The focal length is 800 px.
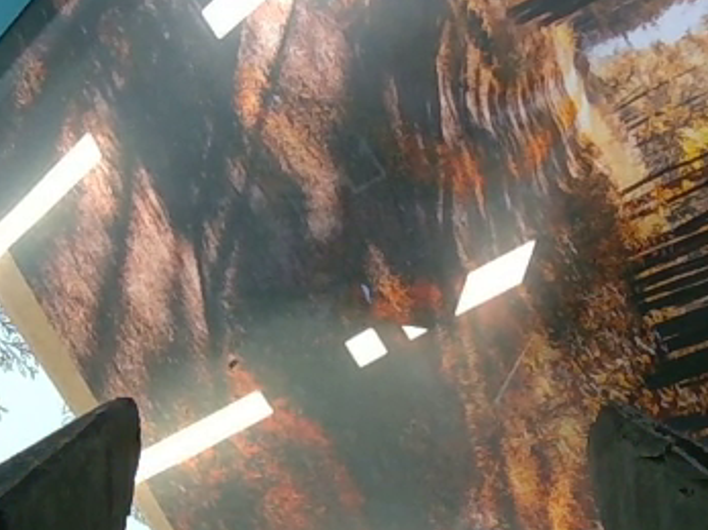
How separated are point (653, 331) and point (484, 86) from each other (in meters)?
0.052

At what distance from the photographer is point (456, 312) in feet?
0.511

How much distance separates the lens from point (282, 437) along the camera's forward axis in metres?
0.185

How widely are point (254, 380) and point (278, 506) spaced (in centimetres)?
3.5

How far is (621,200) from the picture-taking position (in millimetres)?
135

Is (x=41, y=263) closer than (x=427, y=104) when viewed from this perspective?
No

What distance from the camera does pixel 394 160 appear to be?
0.494 feet

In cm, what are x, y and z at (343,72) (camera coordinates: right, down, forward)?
(-0.2, -3.5, 14.9)

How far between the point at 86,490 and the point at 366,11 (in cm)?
9.3

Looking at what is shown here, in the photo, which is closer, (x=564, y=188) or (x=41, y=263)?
(x=564, y=188)

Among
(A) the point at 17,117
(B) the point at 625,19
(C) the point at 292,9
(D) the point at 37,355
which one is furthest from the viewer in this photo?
(D) the point at 37,355

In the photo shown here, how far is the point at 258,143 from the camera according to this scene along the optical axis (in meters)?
0.162

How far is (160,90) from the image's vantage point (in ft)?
0.549

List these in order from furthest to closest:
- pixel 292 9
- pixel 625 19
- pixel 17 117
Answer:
pixel 17 117 → pixel 292 9 → pixel 625 19

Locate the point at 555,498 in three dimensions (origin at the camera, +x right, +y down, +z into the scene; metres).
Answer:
(0.042, 0.048, 0.160)

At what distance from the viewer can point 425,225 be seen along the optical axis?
0.152 metres

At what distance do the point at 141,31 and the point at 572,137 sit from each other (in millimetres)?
88

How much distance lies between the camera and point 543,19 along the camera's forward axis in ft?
0.431

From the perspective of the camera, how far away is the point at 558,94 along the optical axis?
0.441 feet

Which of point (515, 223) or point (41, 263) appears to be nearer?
point (515, 223)

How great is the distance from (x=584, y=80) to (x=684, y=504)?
6.8 centimetres

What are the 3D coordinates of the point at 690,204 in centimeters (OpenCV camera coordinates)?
(5.5, -1.0, 13.1)

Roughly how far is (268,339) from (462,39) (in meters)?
0.077
